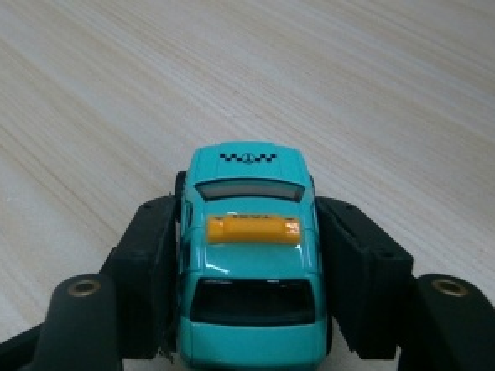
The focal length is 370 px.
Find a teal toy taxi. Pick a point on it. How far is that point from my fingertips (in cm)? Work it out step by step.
Where the fingertips would meet: at (243, 222), depth ≈ 11.2 cm
Teal toy taxi: at (252, 321), depth ≈ 7.5 cm
Ahead = object depth − fingertip depth = 7.5 − 11.2 = -3.7 cm
Right of the fingertips ≈ -0.1 cm
Down from the fingertips ≈ 1.8 cm
Total distance = √(ahead² + right² + down²) = √((-3.7)² + (-0.1)² + 1.8²) = 4.1 cm
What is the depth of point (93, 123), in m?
0.138
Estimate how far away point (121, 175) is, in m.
0.128
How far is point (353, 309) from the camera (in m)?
0.073
